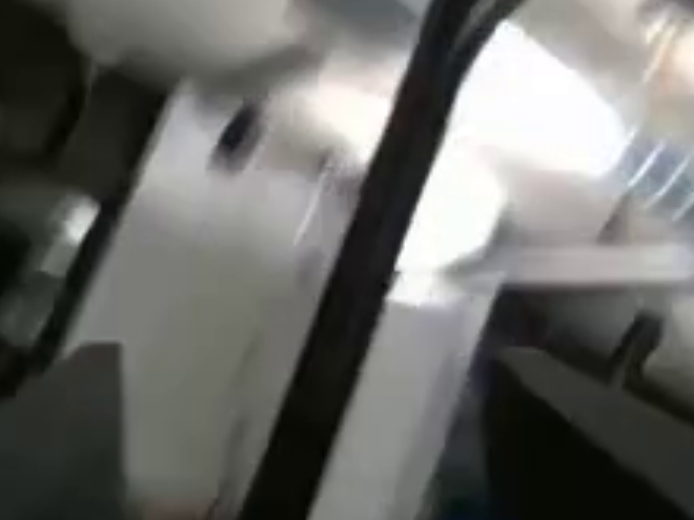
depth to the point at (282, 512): 70 centimeters.
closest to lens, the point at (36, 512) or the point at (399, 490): The point at (36, 512).
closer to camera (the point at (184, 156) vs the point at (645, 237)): The point at (645, 237).
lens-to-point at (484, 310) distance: 415 centimeters.
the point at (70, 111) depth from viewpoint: 418 centimeters.
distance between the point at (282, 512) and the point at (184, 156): 382 centimeters.
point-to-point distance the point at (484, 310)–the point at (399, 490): 78 centimeters.
